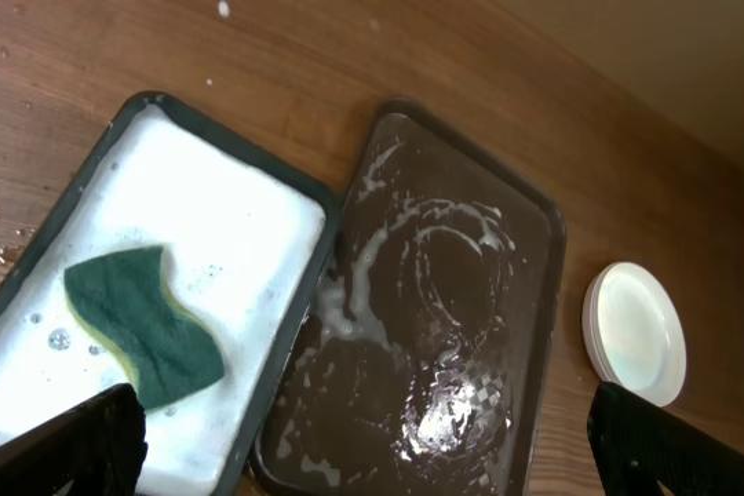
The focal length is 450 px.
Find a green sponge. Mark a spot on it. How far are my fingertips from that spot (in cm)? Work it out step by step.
Where the fingertips would meet: at (364, 407), depth: about 9.5 cm
Green sponge: at (146, 324), depth: about 30.2 cm
Ahead = object depth - fingertip depth = 30.2 - 9.5 = 20.7 cm
Right of the fingertips: about -15.0 cm
Down from the fingertips: about 1.7 cm
Distance = sqrt(ahead^2 + right^2 + down^2) = sqrt(20.7^2 + (-15.0)^2 + 1.7^2) = 25.6 cm
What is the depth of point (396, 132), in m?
0.481
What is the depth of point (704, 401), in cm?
64.8
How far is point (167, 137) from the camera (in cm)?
35.4
